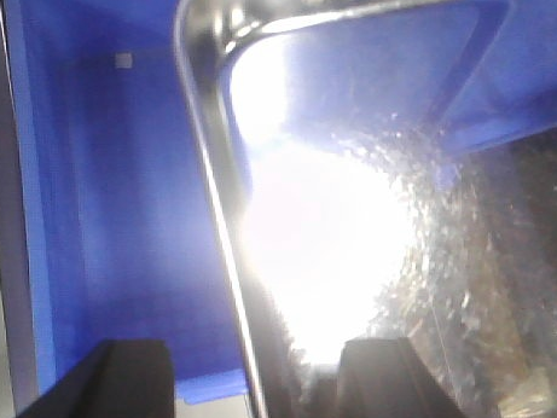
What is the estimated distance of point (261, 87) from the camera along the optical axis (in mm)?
184

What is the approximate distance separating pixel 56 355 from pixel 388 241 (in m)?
0.32

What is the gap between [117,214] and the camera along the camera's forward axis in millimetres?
729

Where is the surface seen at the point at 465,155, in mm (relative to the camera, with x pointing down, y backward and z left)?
(-18, -206, -63)

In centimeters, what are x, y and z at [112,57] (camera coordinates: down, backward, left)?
(-20.3, -78.8, 22.1)

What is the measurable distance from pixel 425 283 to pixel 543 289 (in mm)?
38

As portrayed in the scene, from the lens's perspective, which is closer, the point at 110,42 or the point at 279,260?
the point at 279,260

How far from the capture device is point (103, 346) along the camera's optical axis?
11.2 cm

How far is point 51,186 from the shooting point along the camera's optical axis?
53.4 cm

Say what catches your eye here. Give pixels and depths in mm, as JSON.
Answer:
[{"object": "blue bin", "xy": [117, 183], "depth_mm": 743}]

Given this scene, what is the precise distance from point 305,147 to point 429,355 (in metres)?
0.08

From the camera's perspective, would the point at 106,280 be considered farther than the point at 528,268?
Yes

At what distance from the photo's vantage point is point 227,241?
0.466 ft

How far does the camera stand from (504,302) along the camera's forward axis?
0.628 ft

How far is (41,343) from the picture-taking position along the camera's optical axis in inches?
16.73

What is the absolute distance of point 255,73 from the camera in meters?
0.18

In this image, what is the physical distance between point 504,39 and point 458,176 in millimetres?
46

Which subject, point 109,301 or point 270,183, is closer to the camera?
point 270,183
